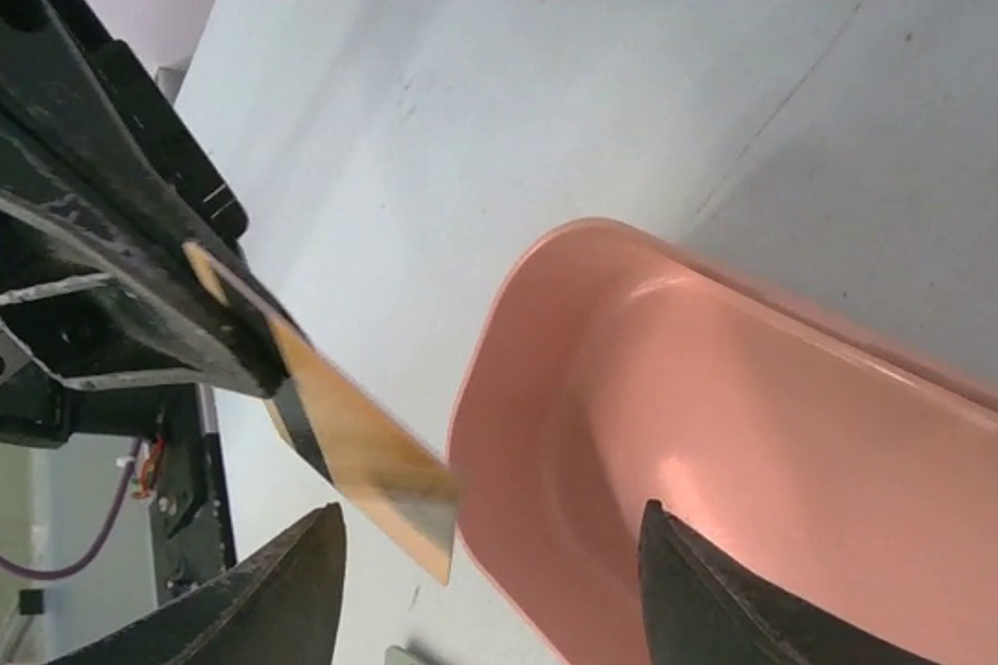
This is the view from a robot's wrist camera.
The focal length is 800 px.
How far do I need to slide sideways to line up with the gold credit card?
Left: 2.1 cm
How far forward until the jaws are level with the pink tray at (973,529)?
Roughly 0.6 cm
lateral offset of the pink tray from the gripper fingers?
Right: 9.9 cm
